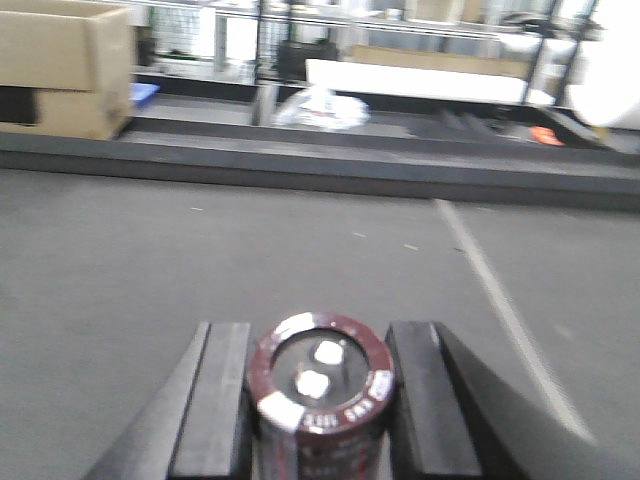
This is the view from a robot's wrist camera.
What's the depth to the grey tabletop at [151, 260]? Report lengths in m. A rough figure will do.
0.75 metres
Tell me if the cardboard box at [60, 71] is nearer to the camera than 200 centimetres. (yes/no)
yes
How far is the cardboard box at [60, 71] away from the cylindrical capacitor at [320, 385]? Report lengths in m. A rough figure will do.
0.98 metres
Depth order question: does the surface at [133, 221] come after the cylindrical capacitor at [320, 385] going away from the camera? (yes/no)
yes
